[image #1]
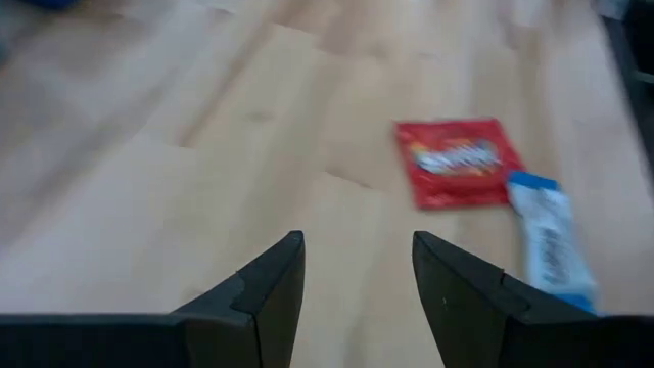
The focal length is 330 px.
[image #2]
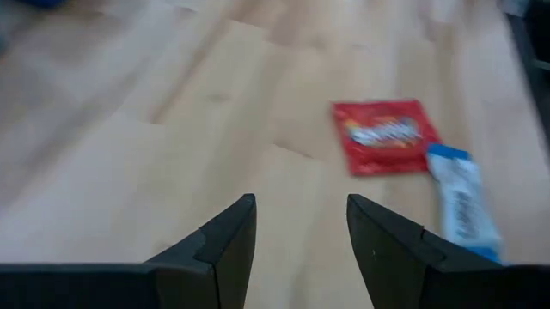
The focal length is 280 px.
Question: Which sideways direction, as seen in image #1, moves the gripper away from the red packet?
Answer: Left.

